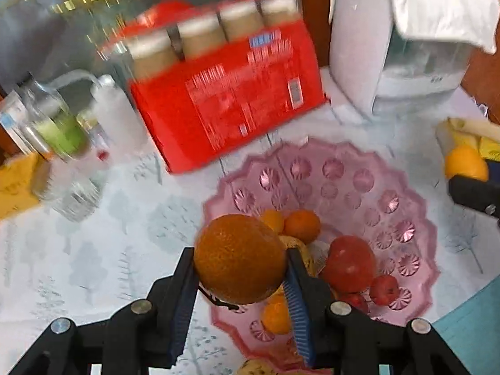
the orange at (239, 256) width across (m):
0.039
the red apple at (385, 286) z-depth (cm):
24.2
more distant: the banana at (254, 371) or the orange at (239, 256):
banana
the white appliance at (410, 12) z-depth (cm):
22.4
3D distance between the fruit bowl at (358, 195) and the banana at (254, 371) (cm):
24.9
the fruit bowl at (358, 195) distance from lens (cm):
33.5
